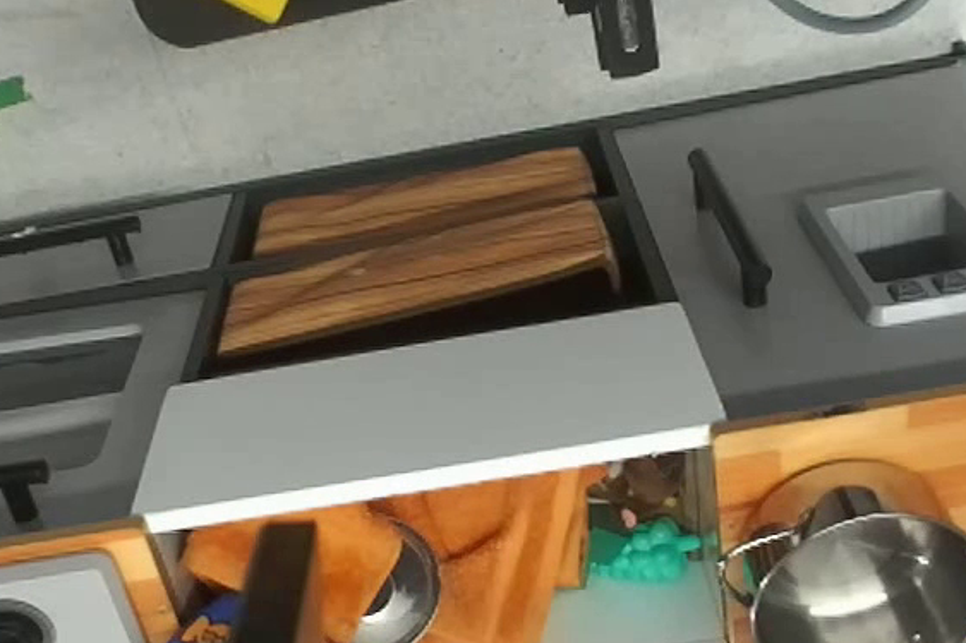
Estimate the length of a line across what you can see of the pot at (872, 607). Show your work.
Actual size ≈ 12.6 cm
Opposite edges: (749, 625), (961, 532)
Size in pixels = √((961 − 749)² + (625 − 532)²) = 232 px
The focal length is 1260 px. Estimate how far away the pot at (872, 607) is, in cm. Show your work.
Distance = focal length × actual size / size in pixels = 1260 × 12.6 / 232 = 68.4 cm
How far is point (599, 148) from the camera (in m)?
1.178
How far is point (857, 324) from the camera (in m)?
0.812
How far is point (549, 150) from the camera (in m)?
1.222
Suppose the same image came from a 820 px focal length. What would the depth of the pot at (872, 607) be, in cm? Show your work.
Distance = focal length × actual size / size in pixels = 820 × 12.6 / 232 = 44.5 cm
